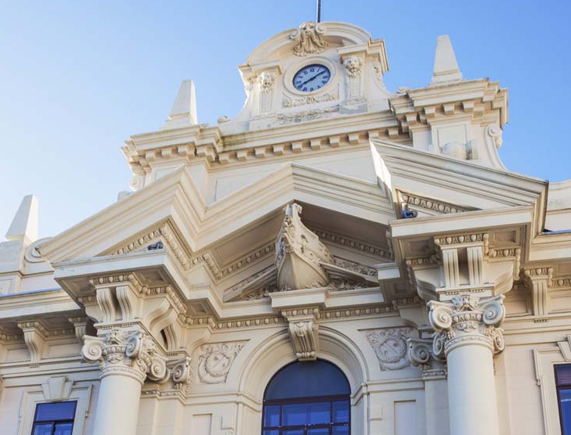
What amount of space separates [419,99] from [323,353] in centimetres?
566

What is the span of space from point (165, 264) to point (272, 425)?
362cm

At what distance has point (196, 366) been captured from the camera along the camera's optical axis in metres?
16.8

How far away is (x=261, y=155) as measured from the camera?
1974 centimetres

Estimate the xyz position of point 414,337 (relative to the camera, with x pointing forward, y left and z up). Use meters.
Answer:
(15.82, -2.26, -2.10)

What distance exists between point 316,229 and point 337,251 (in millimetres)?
588

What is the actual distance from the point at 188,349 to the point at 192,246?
1938mm

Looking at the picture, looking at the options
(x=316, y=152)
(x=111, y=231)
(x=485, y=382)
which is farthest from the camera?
(x=316, y=152)

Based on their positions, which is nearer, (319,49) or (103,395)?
(103,395)

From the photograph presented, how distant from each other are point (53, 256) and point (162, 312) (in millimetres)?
2207

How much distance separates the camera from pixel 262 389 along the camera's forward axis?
16813 millimetres

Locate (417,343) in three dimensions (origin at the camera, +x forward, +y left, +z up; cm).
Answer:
(1534, -223, -214)

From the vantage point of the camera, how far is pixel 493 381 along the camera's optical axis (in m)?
13.7

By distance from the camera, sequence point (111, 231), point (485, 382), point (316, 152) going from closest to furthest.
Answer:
point (485, 382) → point (111, 231) → point (316, 152)

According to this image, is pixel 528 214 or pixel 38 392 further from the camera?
pixel 38 392

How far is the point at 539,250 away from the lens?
1508 centimetres

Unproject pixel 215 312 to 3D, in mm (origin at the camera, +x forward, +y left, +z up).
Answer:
(16878, 1298, -1771)

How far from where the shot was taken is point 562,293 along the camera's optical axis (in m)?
15.4

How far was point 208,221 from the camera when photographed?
1686cm

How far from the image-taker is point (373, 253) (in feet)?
56.1

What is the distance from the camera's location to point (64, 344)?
1776 centimetres

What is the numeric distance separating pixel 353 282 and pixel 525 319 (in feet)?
10.9

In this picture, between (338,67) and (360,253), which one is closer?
(360,253)
